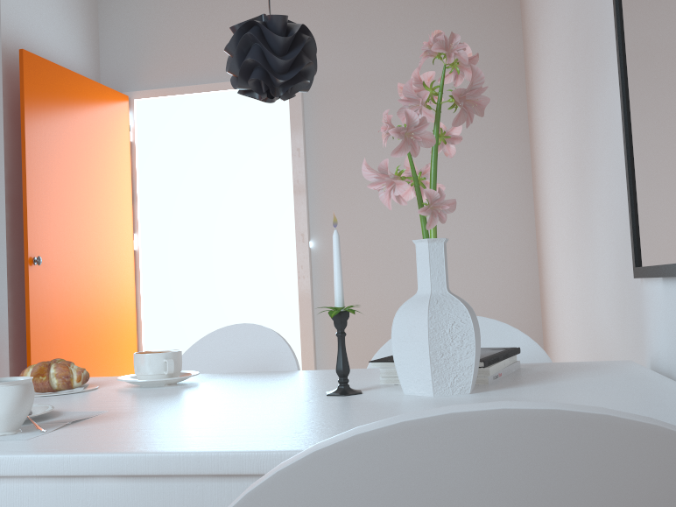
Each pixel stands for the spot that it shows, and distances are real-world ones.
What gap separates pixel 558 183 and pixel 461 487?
2.46 metres

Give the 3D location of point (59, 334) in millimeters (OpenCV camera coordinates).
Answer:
(-1220, 357, 3384)

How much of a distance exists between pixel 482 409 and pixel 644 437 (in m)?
0.09

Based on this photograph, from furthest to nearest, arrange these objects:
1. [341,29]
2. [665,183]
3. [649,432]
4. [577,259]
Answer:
1. [341,29]
2. [577,259]
3. [665,183]
4. [649,432]

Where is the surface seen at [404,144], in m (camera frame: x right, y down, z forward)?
(0.10, -0.17, 1.17)

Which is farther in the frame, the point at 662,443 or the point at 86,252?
the point at 86,252

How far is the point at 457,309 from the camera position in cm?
119

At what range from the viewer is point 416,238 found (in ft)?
12.7

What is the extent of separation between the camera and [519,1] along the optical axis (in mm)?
3830

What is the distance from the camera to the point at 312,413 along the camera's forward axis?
3.50 ft

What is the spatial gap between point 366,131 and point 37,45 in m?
1.62

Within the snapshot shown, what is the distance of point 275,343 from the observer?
5.92 feet

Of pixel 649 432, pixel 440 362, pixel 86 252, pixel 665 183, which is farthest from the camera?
pixel 86 252

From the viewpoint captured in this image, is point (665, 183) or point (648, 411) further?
point (665, 183)

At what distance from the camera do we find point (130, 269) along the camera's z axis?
4004 mm

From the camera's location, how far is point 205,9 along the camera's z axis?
410 centimetres

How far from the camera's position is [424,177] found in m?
1.24

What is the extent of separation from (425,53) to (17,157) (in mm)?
2623

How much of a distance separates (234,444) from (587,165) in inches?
60.0

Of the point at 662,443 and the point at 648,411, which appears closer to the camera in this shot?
the point at 662,443

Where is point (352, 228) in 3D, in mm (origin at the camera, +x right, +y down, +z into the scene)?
(73, -129, 3925)

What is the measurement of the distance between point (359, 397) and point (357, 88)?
9.65 ft

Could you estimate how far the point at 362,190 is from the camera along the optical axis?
392 cm
